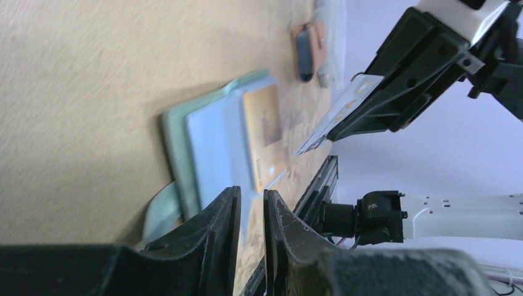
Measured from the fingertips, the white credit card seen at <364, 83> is 0.137 m away.
